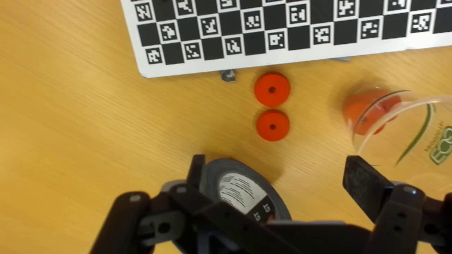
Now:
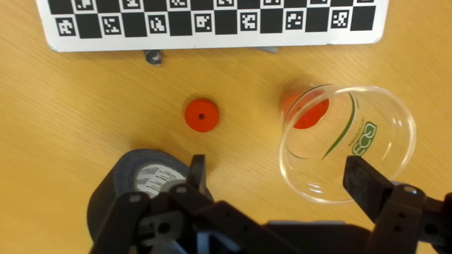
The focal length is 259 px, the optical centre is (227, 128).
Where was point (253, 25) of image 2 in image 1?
[326, 38]
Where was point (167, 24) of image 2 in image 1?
[242, 45]
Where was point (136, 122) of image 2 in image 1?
[210, 134]
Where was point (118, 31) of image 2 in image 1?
[198, 56]
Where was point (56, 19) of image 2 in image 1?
[146, 50]
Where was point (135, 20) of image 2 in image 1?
[213, 44]
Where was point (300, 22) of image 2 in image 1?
[376, 30]
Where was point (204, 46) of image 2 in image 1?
[277, 62]
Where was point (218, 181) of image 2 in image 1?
[287, 186]
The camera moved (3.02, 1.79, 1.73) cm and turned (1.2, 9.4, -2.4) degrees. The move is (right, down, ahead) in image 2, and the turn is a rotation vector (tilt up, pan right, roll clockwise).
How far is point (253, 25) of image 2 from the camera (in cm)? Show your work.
Match in image 1: (326, 38)
Lens distortion: small
Without the rotation = (326, 38) rotated by (-1.2, -9.4, 2.4) degrees = (283, 51)
Disparity in x = 283 - 253 = 30 px
Pixels from centre = 283 - 227 = 56 px
Depth = (focal length * move right - pixels from centre * move ahead) / disparity = (259 * 3.02 - 56 * 1.73) / 30 = (782.18 - 96.88) / 30 = 685.3 / 30 = 22.8 cm
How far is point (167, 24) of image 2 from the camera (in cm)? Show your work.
Match in image 1: (242, 45)
Lens distortion: small
Without the rotation = (242, 45) rotated by (-1.2, -9.4, 2.4) degrees = (203, 51)
Disparity in x = 203 - 167 = 36 px
Pixels from centre = 203 - 227 = -24 px
Depth = (focal length * move right - pixels from centre * move ahead) / disparity = (259 * 3.02 - (-24) * 1.73) / 36 = (782.18 - (-41.52)) / 36 = 823.7 / 36 = 22.9 cm
